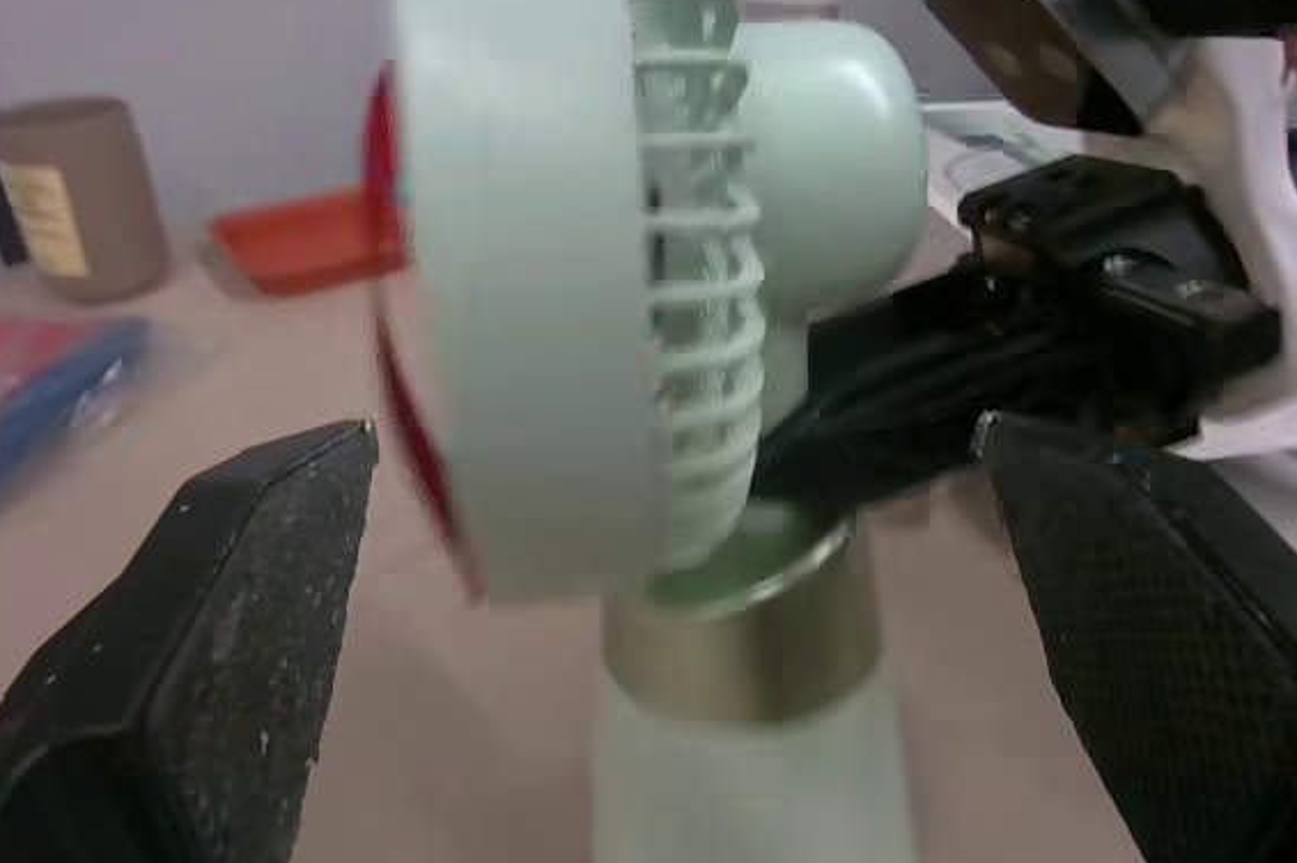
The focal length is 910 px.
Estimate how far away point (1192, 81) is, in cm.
16.3
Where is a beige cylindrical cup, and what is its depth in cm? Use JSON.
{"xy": [72, 161], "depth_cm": 47.4}
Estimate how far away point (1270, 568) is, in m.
0.07
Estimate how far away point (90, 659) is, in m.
0.06
